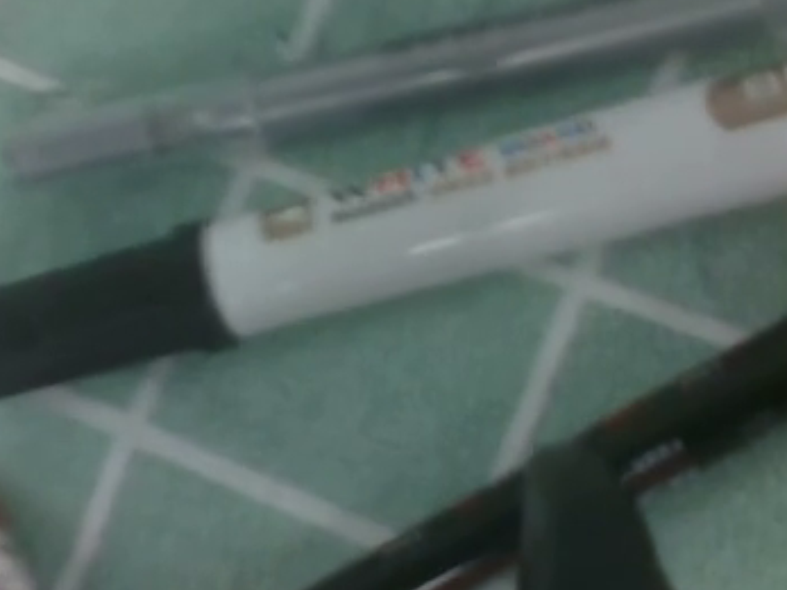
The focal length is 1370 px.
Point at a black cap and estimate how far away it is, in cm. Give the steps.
Position in the image: (125, 307)
Edges: (67, 269), (97, 371)
Size in the image = sqrt((97 - 67)^2 + (371 - 269)^2) = 106 px
Actual size ≈ 1.4 cm
Depth = focal length * actual size / size in the image = 1370 * 1.4 / 106 = 18.1 cm
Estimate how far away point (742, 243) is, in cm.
17.4
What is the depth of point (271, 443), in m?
0.183
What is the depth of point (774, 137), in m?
0.158
